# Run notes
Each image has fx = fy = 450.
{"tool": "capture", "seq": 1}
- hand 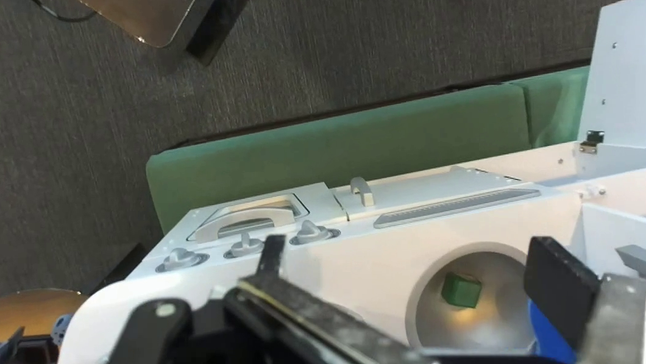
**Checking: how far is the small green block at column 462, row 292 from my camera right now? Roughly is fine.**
48 cm.

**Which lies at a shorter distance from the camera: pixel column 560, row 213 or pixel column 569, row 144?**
Pixel column 560, row 213.

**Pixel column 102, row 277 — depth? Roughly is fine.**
127 cm.

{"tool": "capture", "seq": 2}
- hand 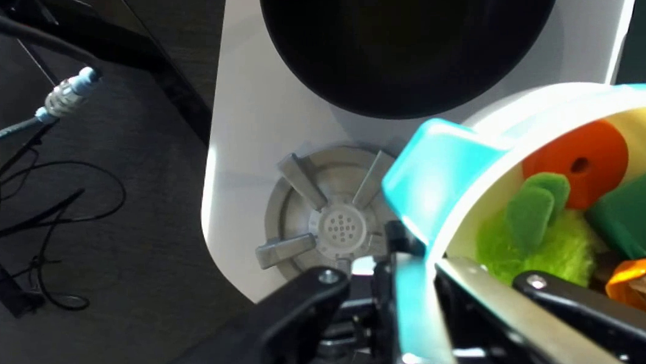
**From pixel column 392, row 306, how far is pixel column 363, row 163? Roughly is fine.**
25 cm.

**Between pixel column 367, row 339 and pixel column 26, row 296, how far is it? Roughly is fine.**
153 cm.

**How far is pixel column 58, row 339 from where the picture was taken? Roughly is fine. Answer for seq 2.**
137 cm.

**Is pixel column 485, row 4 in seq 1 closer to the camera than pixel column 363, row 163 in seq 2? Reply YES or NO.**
NO.

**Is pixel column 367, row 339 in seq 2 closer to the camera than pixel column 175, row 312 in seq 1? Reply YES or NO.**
NO.

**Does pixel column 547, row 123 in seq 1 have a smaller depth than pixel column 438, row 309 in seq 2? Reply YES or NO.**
NO.

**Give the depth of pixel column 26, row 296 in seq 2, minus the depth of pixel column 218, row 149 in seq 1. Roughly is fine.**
53 cm.

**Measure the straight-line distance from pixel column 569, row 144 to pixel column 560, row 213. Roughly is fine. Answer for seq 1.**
39 cm.

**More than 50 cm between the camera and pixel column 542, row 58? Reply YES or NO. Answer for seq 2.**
NO.

